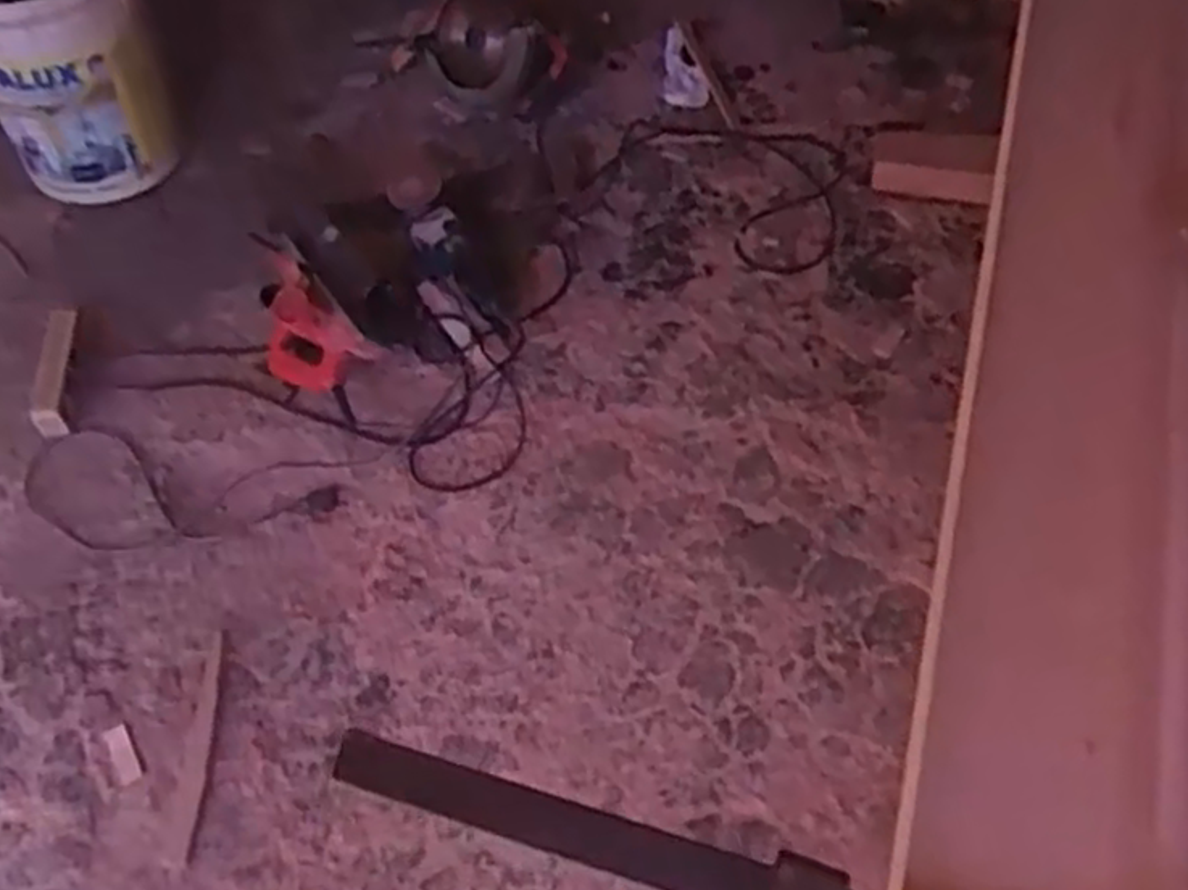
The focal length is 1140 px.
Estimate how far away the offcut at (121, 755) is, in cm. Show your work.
Edge pixels: (111, 727), (133, 784)
True span ≈ 7.4 cm
Span in the image = √((133 − 111)² + (784 − 727)²) = 61 px
Distance from the camera = focal length × true span ÷ span in the image = 1140 × 7.4 ÷ 61 = 138.3 cm
